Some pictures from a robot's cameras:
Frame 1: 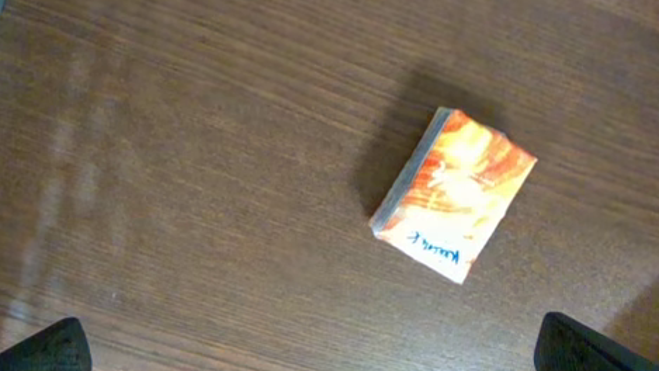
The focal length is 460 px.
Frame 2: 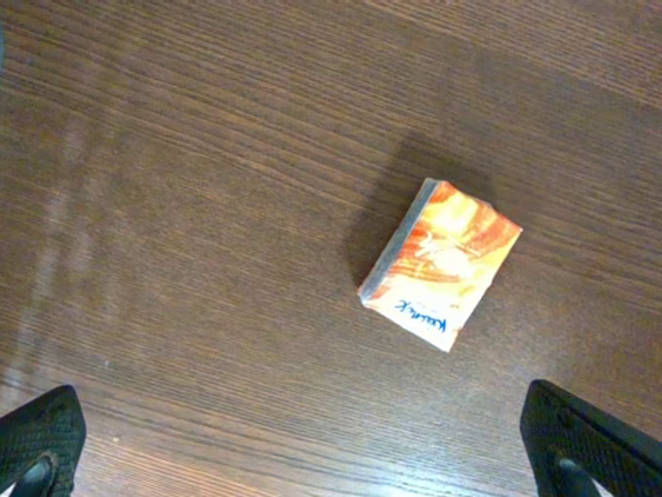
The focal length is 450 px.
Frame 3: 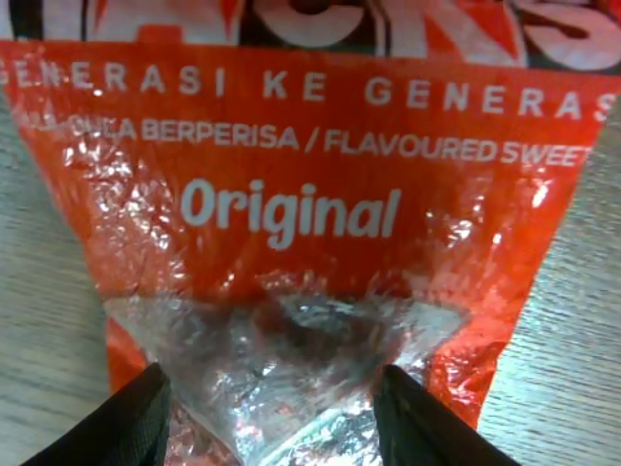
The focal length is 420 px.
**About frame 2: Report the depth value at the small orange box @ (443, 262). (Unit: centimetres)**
~22.4 centimeters

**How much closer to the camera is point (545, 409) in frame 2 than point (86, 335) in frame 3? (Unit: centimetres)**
3.0 centimeters

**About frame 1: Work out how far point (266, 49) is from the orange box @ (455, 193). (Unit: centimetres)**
~12.4 centimeters

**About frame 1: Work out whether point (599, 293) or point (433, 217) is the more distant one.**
point (599, 293)

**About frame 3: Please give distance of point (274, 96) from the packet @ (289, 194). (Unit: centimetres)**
~1.8 centimeters

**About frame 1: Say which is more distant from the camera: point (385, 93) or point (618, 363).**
point (385, 93)

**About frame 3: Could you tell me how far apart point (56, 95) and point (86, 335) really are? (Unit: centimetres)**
~7.7 centimeters

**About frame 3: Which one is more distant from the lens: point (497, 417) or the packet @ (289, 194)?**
point (497, 417)

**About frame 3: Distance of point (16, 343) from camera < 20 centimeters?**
yes

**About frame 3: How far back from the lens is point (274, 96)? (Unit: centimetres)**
~7.2 centimeters

